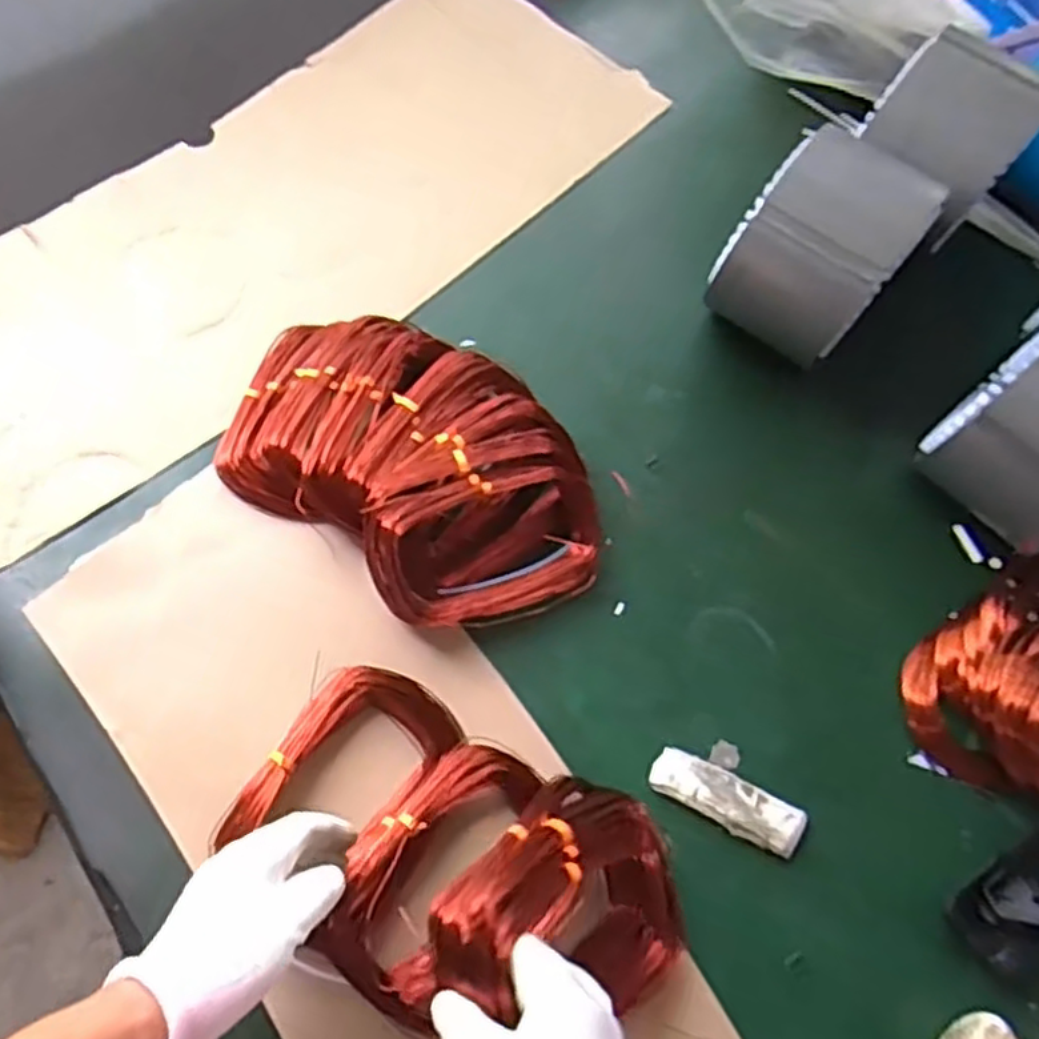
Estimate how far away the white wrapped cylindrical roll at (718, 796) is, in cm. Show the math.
Edge pixels: (654, 760), (801, 841)
True size ~ 11.6 cm
Size in pixels = sqrt((801 - 654)**2 + (841 - 760)**2) = 168 px
Focal length ~ 850 px
Depth = focal length * true size / size in pixels = 850 * 11.6 / 168 = 58.7 cm
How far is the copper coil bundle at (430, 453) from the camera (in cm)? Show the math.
Edge pixels: (271, 345), (591, 585)
True size ~ 31.3 cm
Size in pixels = sqrt((591 - 271)**2 + (585 - 345)**2) = 400 px
Depth = focal length * true size / size in pixels = 850 * 31.3 / 400 = 66.5 cm
